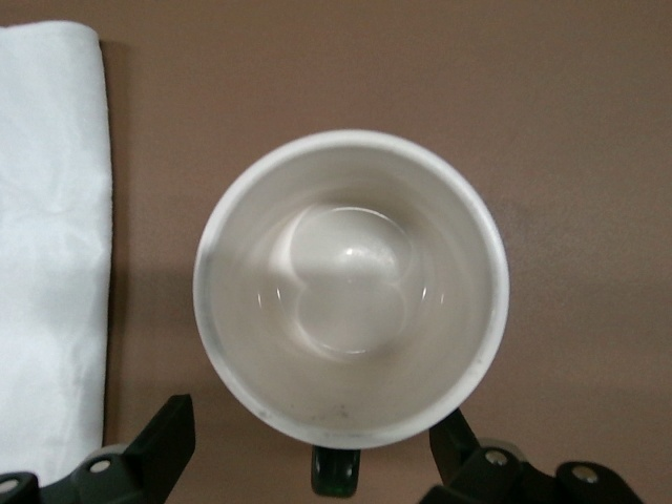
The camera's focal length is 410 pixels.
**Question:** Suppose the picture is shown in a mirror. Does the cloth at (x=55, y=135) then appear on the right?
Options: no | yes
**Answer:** yes

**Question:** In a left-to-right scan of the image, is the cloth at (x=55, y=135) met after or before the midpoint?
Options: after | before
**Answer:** before

